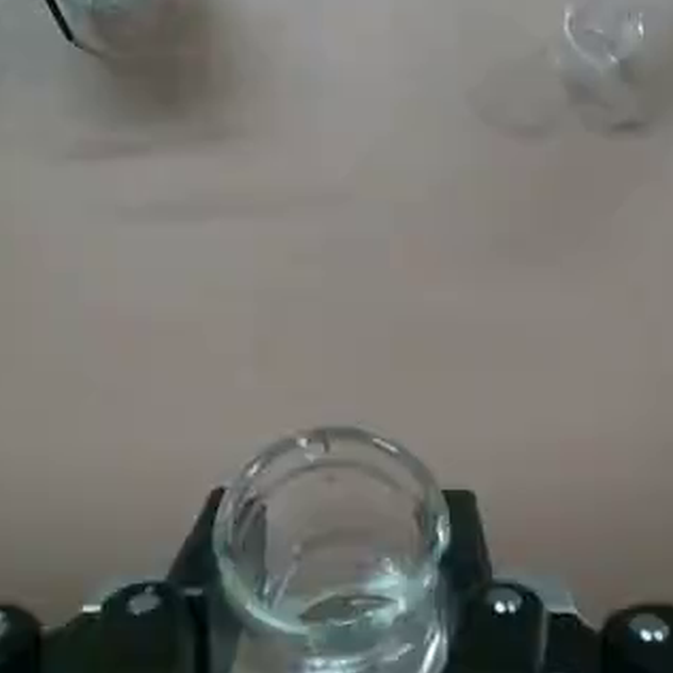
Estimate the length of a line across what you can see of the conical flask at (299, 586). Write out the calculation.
Physical size ≈ 3.3 cm
Endpoints: (220, 586), (446, 586)
Size in pixels = 446 − 220 = 226 px
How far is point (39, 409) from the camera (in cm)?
55.9
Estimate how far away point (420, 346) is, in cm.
55.9
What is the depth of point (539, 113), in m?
0.57
